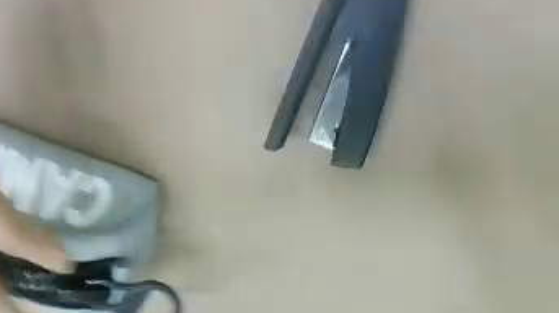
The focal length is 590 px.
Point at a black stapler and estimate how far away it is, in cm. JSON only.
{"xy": [349, 52], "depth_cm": 28.2}
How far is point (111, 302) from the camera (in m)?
0.325
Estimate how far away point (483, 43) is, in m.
0.293
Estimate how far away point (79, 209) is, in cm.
34.2
